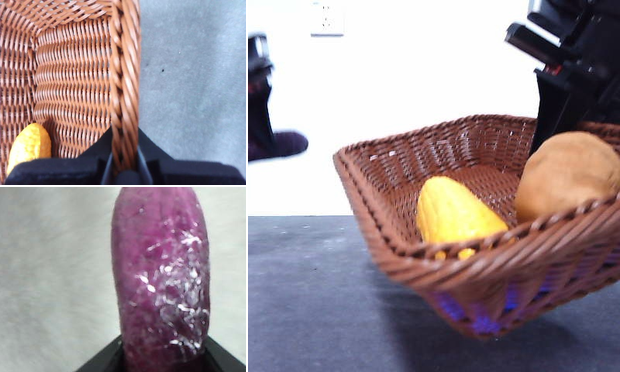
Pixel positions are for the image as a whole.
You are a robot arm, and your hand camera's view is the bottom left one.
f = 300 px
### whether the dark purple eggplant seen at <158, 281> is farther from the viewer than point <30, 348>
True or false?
false

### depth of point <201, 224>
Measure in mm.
It's 96 mm away.

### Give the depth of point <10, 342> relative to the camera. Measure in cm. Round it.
About 25 cm from the camera.

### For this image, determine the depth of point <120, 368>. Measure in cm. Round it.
Depth: 11 cm.

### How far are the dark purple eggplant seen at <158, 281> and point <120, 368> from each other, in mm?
Approximately 39 mm.

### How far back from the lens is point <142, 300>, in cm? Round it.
Around 9 cm.

